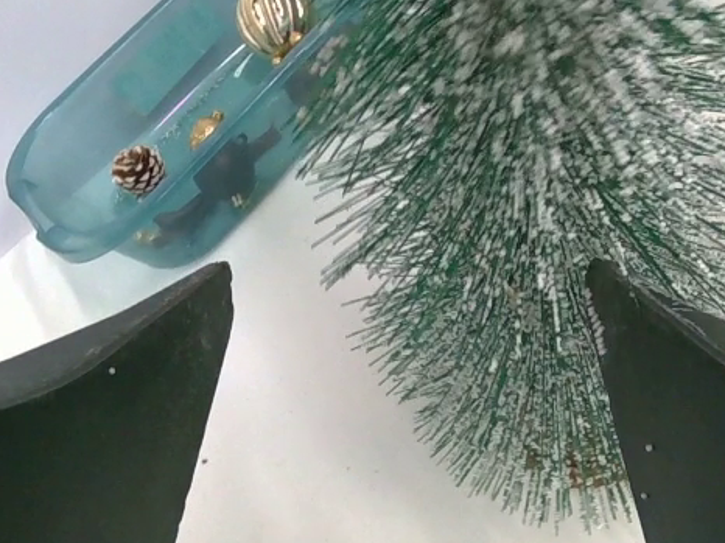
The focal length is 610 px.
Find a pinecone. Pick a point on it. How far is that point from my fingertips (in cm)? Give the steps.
Where the fingertips would meet: pixel (408, 276), depth ≈ 14.9 cm
Pinecone: pixel (139, 167), depth ≈ 52.6 cm
Ahead = object depth - fingertip depth = 52.6 - 14.9 = 37.7 cm
Right of the fingertips ≈ -23.9 cm
Down from the fingertips ≈ -5.0 cm
Distance = √(ahead² + right² + down²) = √(37.7² + (-23.9)² + (-5.0)²) = 44.9 cm
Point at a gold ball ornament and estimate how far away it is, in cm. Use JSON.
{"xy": [274, 5], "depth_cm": 53.6}
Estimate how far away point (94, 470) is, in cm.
8.5
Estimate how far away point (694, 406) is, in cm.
9.4
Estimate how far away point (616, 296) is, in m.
0.13
